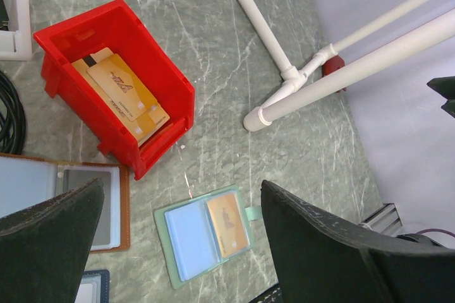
Operator: Does the card holder at 199,225 lie closer than 7.8 inches to the tips of the claw? Answer yes or no.
Robot: No.
Operator: Is the red bin at 108,26 sitting left or right of the fingertips?
Robot: My answer: left.
Operator: what depth is the red bin at 108,26 at
Robot: Looks like 13.1 inches.
